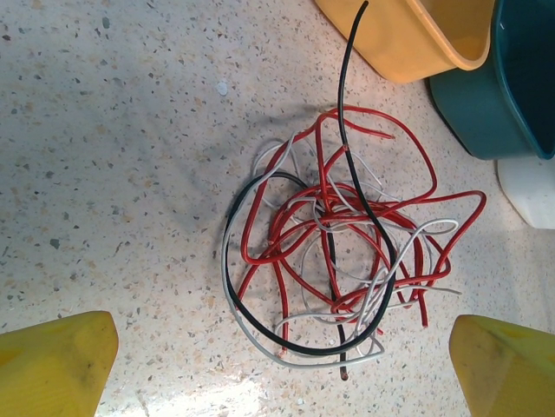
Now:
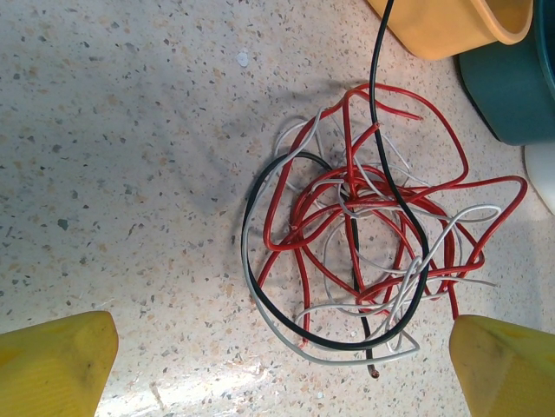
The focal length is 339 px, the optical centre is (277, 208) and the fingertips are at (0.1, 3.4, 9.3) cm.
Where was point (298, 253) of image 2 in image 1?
[277, 266]
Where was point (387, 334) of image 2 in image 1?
[355, 339]
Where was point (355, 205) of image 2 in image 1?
[330, 220]
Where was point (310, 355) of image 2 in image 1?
[288, 362]
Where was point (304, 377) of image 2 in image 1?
[285, 384]
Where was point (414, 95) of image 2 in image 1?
[386, 115]
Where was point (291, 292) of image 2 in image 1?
[271, 303]
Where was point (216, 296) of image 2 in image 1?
[198, 308]
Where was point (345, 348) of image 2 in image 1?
[322, 354]
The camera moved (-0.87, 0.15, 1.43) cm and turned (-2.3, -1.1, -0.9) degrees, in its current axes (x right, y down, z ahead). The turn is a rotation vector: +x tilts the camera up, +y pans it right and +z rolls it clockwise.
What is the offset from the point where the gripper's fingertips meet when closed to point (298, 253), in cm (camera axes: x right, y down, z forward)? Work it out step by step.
Same point in image 1: (277, 266)
Lens distortion: small, but there's too little parallax to triangulate reliably
Estimated depth ≈ 18.6 cm
Right of the camera = (x - centre x) · depth / focal length = (298 - 277) · 18.6 / 339 = 1.2 cm
Down from the camera = (y - centre y) · depth / focal length = (253 - 208) · 18.6 / 339 = 2.5 cm
From the fingertips = (right, down, depth) - fingertips = (1.2, 2.5, 18.6) - (0.1, 3.4, 9.3) = (1.1, -0.9, 9.3) cm
Between the fingers? no
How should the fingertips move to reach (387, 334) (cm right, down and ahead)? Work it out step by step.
Same point in image 1: (355, 339)
Lens distortion: small
Corrected for the turn = (355, 339) rotated by (2.3, 1.1, 0.9) degrees = (359, 325)
Shift in x = 359 - 387 = -28 px
Pixels from centre = 359 - 277 = 82 px
Depth = (focal length · move right - pixels from centre · move ahead) / shift = (339 · (-0.87) - 82 · 1.43) / (-28) = (-294.93 - 117.26) / (-28) = -412.19 / (-28) = 14.7 cm
Right of the camera = (x - centre x) · depth / focal length = (387 - 277) · 14.7 / 339 = 4.8 cm
Down from the camera = (y - centre y) · depth / focal length = (334 - 208) · 14.7 / 339 = 5.5 cm
From the fingertips = (right, down, depth) - fingertips = (4.8, 5.5, 14.7) - (0.1, 3.4, 9.3) = (4.7, 2.1, 5.4) cm
Between the fingers? no
